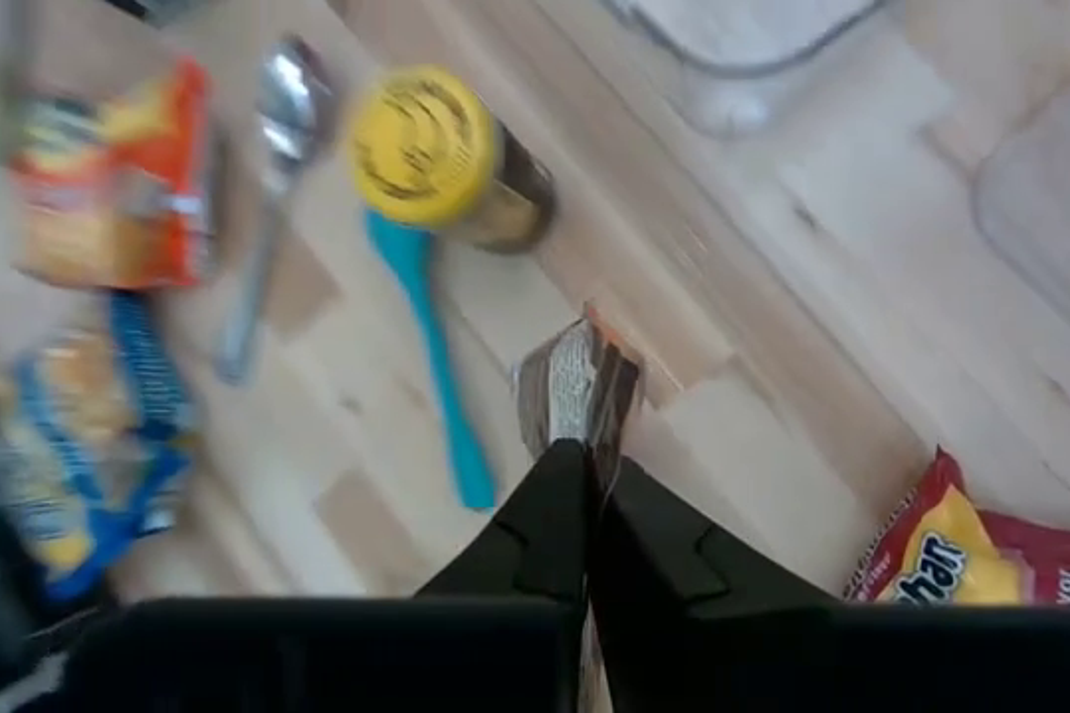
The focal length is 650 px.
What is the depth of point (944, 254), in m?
0.263
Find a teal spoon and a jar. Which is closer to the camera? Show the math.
Teal spoon: pixel (403, 244), depth ~ 30.9 cm
Jar: pixel (452, 179), depth ~ 20.3 cm
Depths: 20.3 < 30.9
Closer: jar
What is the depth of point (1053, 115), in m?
0.251
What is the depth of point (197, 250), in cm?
34.1
